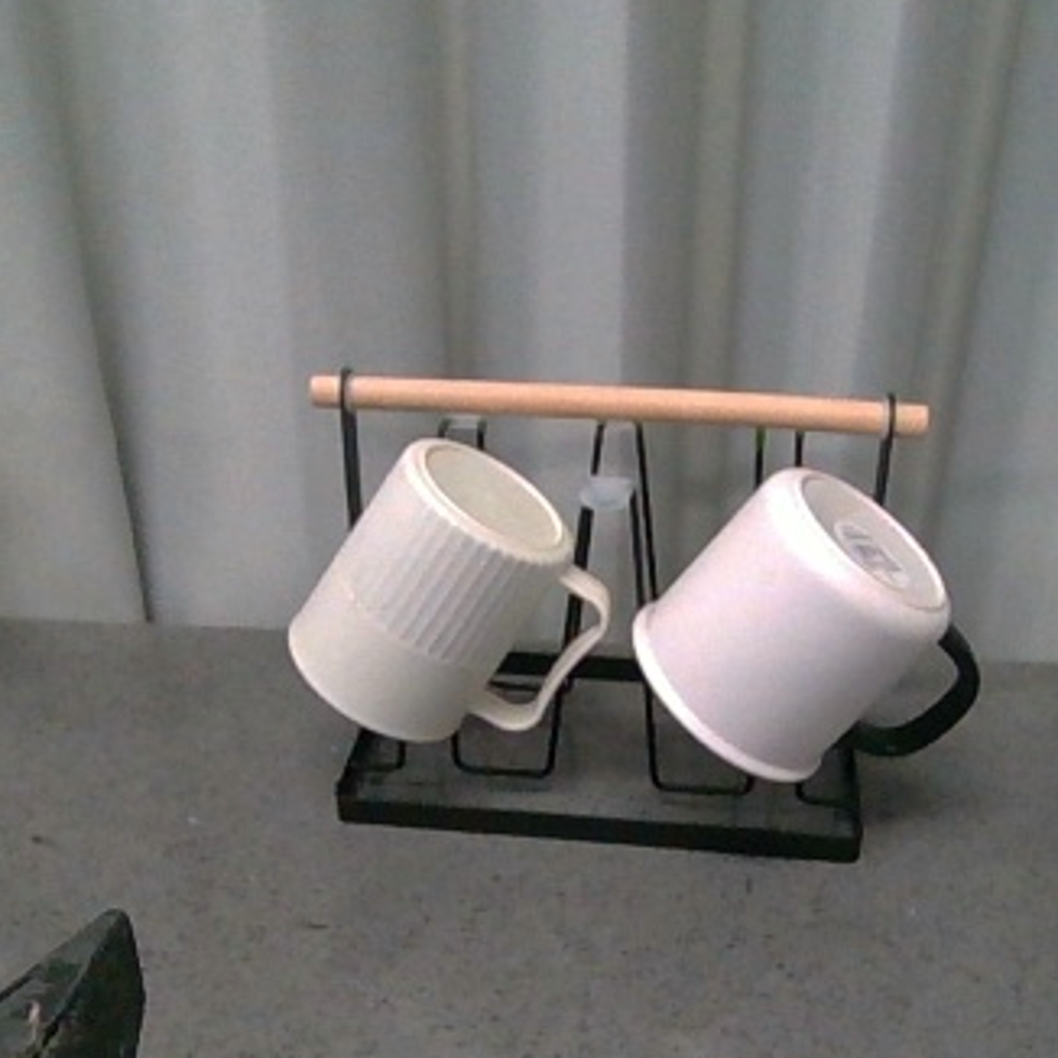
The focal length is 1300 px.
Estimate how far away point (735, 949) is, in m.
0.498
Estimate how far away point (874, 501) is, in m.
0.506
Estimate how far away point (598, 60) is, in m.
0.552
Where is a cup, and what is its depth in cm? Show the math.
Pixel: (404, 631)
Edges: (377, 732), (537, 492)
Span in pixels = sqrt((537 - 377)^2 + (732 - 492)^2) = 288 px
Physical span: about 11.4 cm
Distance from the camera = focal length * physical span / span in pixels = 1300 * 11.4 / 288 = 51.5 cm
